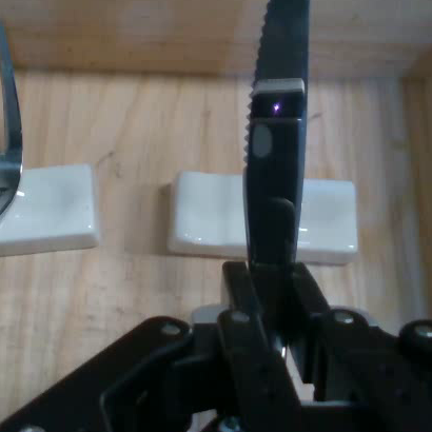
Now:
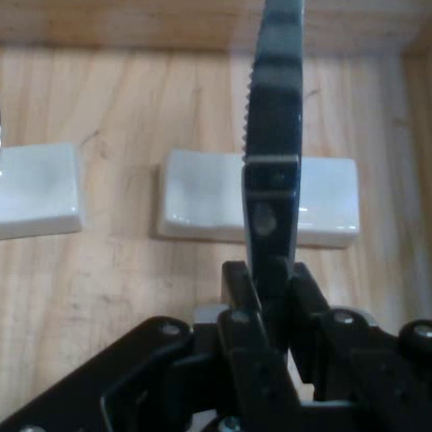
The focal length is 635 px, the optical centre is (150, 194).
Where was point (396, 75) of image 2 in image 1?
[395, 99]
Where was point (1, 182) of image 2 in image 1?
[23, 202]
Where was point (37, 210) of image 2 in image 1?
[56, 227]
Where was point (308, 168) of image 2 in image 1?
[310, 189]
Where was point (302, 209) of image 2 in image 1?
[303, 228]
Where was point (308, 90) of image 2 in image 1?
[311, 113]
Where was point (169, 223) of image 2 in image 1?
[179, 240]
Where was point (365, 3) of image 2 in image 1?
[365, 34]
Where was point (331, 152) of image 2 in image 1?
[332, 173]
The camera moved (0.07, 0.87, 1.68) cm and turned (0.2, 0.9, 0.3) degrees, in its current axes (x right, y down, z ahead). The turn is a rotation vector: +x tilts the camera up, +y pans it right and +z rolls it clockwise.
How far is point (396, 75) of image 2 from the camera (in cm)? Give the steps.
Same point in image 1: (395, 99)
Lens distortion: small
Corrected for the turn = (395, 99) rotated by (-0.2, -0.9, -0.3) degrees = (383, 101)
Parallax in y = 101 - 75 = 26 px
Pixels from centre = 101 - 194 = -93 px
Depth = (focal length * move down - pixels from centre * move ahead) / parallax = (635 * 0.87 - (-93) * 1.68) / 26 = (552.45 - (-156.24)) / 26 = 708.69 / 26 = 27.3 cm
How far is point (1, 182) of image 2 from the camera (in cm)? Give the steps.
Same point in image 1: (23, 202)
Lens distortion: small
Corrected for the turn = (23, 202) rotated by (-0.2, -0.9, -0.3) degrees = (13, 205)
Parallax in y = 205 - 182 = 23 px
Pixels from centre = 205 - 194 = 11 px
Depth = (focal length * move down - pixels from centre * move ahead) / parallax = (635 * 0.87 - 11 * 1.68) / 23 = (552.45 - 18.48) / 23 = 533.97 / 23 = 23.2 cm
